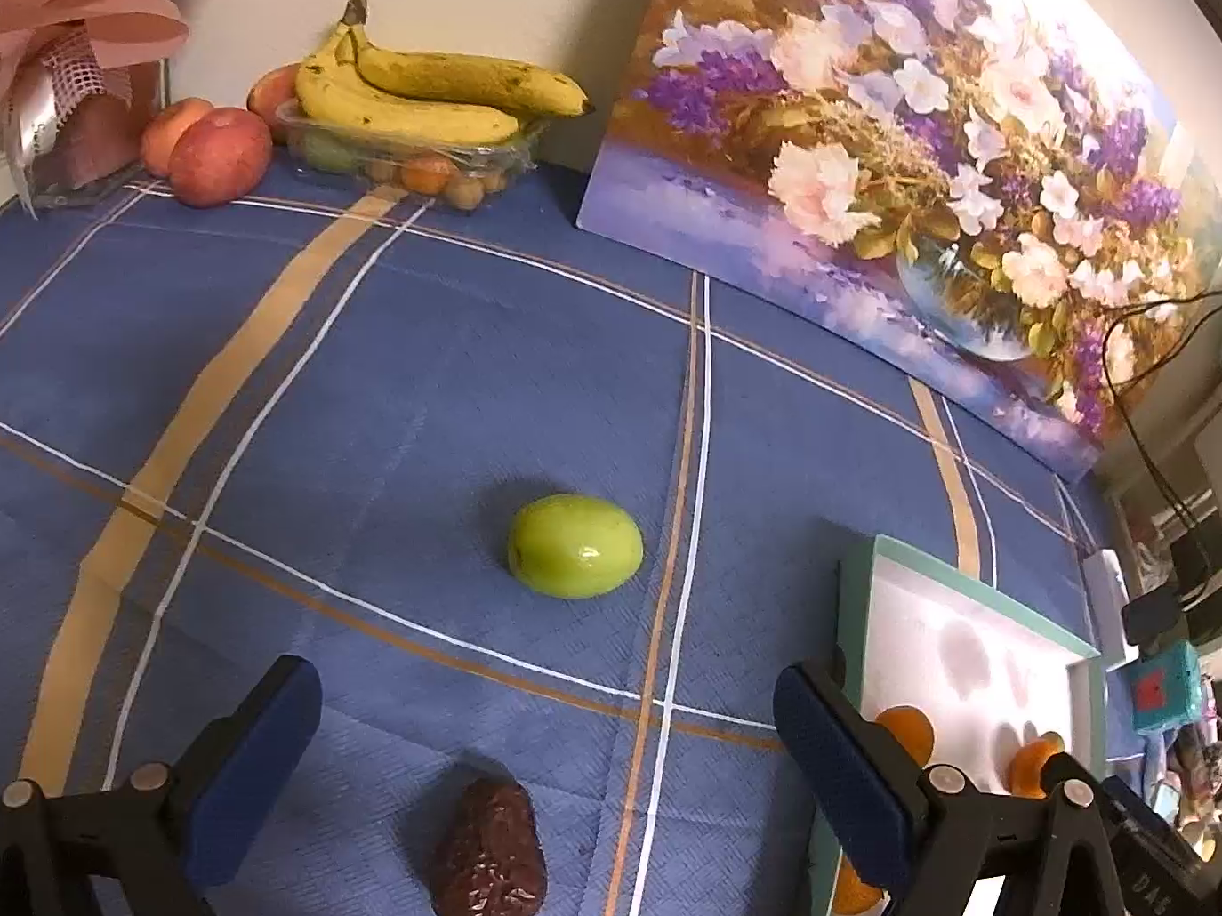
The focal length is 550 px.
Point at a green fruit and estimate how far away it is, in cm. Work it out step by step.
Pixel: (574, 546)
Endpoints: (506, 546), (645, 546)
Size in pixels = 645 - 506 = 139 px
True size ≈ 5.2 cm
Depth = focal length * true size / size in pixels = 550 * 5.2 / 139 = 20.6 cm
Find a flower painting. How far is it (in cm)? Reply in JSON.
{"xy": [933, 123], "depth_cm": 22.6}
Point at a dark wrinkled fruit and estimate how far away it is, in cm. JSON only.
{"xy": [490, 860], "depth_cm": 13.5}
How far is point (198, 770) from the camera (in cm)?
6.3
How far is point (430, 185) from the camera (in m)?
0.323
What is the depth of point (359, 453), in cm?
22.2
